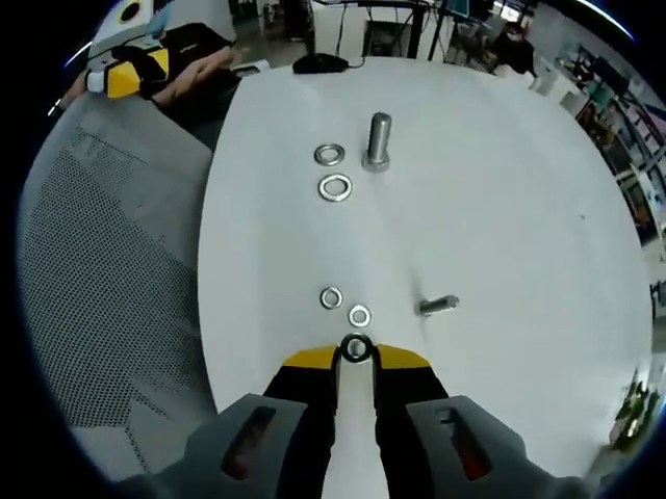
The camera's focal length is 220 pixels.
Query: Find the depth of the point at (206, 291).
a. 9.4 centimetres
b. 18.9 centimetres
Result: b
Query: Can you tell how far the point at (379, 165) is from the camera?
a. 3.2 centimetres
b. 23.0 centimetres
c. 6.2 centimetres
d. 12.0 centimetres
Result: b
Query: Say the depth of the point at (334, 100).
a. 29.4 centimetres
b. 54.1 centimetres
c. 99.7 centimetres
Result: a
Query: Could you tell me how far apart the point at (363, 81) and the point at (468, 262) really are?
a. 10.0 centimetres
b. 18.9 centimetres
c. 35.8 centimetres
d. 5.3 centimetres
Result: c
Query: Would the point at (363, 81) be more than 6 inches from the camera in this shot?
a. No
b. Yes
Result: b
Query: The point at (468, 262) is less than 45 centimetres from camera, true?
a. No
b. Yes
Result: b
